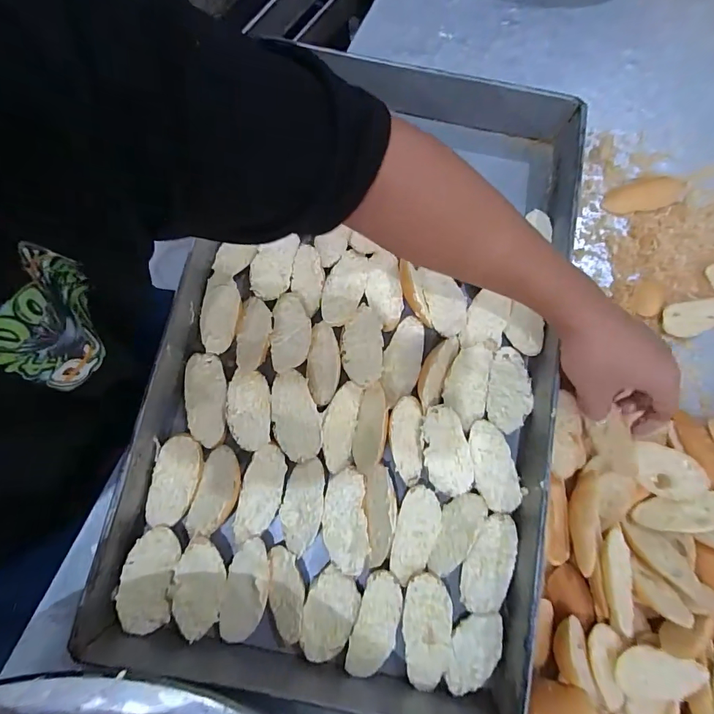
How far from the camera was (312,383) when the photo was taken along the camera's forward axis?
417 millimetres

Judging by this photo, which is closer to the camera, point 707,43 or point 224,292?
point 224,292

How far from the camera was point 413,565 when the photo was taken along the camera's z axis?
381 millimetres

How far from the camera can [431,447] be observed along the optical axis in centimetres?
39.8

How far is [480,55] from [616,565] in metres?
0.589

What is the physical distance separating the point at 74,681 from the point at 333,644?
0.661ft

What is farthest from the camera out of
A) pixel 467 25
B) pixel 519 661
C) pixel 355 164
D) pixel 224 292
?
pixel 467 25

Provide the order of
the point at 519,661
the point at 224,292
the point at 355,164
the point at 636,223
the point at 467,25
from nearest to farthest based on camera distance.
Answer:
the point at 355,164 < the point at 519,661 < the point at 224,292 < the point at 636,223 < the point at 467,25

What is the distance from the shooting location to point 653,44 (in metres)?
0.502

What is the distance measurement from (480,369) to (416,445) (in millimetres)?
101

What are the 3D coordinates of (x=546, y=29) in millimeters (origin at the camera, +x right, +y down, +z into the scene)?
(237, -408, 515)

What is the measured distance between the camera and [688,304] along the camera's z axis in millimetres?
438

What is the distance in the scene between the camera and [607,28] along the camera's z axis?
0.507 meters

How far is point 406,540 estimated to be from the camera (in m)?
0.382

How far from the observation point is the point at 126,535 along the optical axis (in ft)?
1.222

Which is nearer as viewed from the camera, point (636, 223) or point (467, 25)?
point (636, 223)

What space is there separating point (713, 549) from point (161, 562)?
0.513 meters

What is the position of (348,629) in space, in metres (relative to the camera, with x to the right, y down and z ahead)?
(-0.008, 0.245, 0.366)

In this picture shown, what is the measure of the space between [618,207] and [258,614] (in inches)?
22.59

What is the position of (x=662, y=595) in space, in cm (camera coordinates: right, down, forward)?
(25.4, 19.9, 33.9)

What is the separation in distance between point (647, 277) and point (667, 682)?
0.380 meters

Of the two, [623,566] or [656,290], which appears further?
[656,290]

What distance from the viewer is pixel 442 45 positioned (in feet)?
1.695
